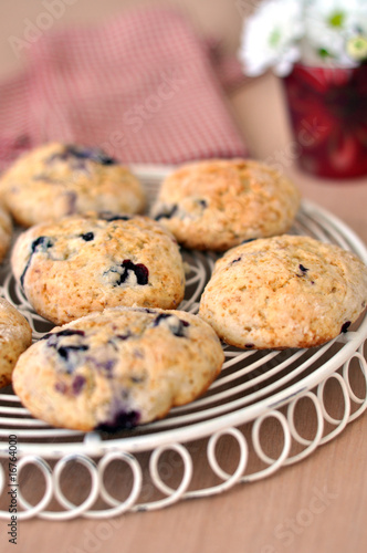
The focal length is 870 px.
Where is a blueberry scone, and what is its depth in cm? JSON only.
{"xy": [117, 367], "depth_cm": 33.9}
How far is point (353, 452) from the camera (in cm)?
36.0
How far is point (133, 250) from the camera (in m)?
0.417
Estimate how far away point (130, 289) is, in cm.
40.2
